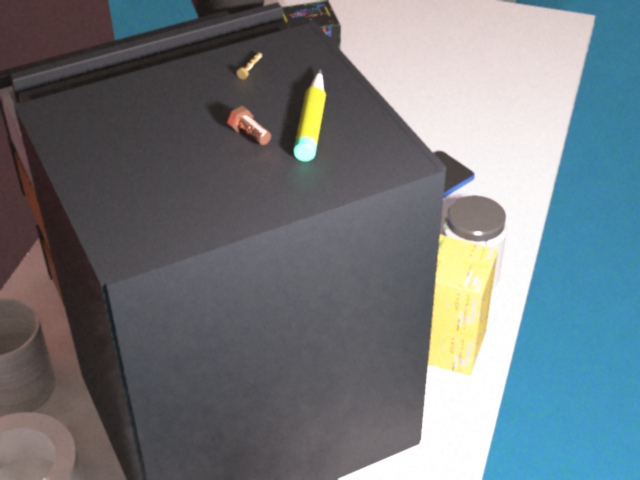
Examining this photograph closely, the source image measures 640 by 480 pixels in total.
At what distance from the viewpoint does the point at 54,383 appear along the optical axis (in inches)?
46.42

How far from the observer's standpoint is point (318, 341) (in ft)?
3.07

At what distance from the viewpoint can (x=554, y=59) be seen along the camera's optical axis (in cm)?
161.5

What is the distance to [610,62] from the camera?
9.596 feet

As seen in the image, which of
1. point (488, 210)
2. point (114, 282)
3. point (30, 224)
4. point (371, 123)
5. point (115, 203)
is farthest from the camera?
point (30, 224)

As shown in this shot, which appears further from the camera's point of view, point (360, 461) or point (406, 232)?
point (360, 461)

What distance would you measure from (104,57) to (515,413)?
132.1cm

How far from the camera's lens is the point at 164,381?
0.88 m

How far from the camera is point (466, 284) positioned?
110.4 centimetres

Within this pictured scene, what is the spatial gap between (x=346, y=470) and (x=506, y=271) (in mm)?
345

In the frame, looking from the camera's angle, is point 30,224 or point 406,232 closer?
point 406,232

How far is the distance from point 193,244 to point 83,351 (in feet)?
1.04

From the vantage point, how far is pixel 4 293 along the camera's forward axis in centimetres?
128.3

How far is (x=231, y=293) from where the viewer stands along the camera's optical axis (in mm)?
847

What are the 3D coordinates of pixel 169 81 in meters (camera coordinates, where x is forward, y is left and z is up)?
(0.962, 0.132, 0.139)

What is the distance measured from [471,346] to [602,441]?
1.00 m

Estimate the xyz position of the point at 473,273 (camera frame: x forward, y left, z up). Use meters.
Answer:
(1.115, -0.156, -0.034)

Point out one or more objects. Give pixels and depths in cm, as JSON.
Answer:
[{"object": "marker", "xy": [310, 120], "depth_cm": 89.2}, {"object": "box", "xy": [461, 304], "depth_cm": 111.5}]
